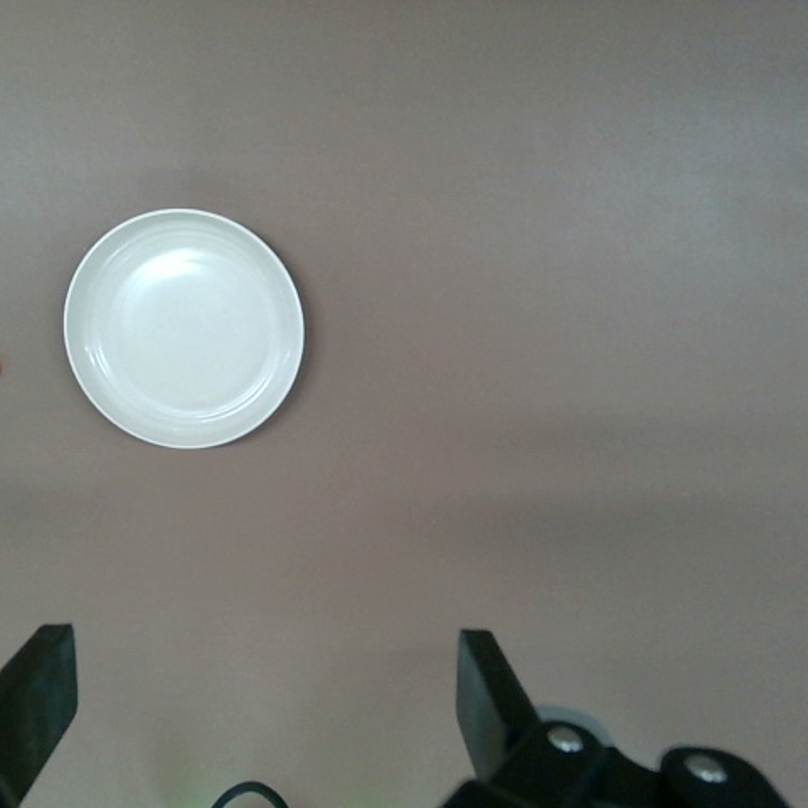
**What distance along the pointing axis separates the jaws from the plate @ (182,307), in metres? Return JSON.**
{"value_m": 0.406}

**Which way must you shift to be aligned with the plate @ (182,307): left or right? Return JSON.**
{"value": "left"}

